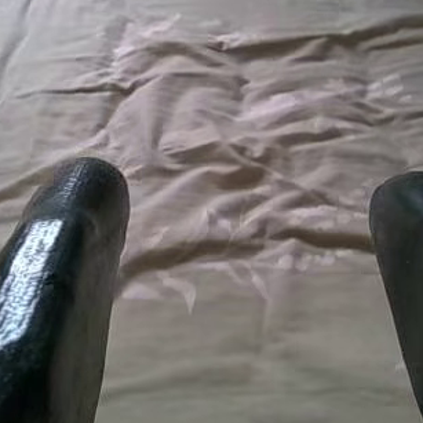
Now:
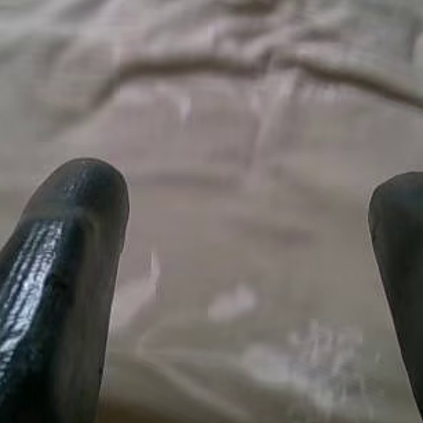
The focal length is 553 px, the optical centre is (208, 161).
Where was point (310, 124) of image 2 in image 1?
[313, 297]
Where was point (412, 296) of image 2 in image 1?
on the gripper
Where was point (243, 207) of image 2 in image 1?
[259, 401]
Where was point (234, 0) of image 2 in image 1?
[224, 175]
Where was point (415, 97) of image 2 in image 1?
hidden
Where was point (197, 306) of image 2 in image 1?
out of view
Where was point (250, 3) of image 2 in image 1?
[239, 175]
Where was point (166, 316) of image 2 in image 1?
out of view
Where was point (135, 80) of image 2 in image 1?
[140, 275]
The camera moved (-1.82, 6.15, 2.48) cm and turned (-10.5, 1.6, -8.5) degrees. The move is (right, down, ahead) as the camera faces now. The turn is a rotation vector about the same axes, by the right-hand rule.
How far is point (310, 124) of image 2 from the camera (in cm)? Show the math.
Same point in image 1: (313, 297)
Lens distortion: small
Without the rotation = (313, 297) rotated by (10.5, -1.6, 8.5) degrees = (281, 205)
Parallax in y = 205 - 124 = 81 px
Pixels from centre = 205 - 161 = 44 px
Depth = (focal length * move down - pixels from centre * move ahead) / parallax = (553 * 6.15 - 44 * 2.48) / 81 = (3400.95 - 109.12) / 81 = 3291.83 / 81 = 40.6 cm
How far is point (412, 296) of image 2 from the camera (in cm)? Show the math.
Same point in image 1: it moves with the camera, so can't triangulate
Depth ~ 8.7 cm
